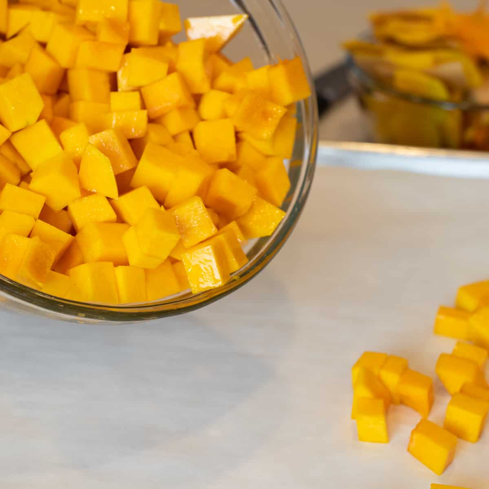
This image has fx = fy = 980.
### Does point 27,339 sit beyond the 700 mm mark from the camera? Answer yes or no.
No.

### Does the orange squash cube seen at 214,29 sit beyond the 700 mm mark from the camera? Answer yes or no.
No.

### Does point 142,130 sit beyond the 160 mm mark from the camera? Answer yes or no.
Yes.

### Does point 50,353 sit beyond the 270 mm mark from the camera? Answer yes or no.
Yes.

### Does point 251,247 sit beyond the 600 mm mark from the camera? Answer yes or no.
No.

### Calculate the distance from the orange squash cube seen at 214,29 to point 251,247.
Roughly 3.9 in.

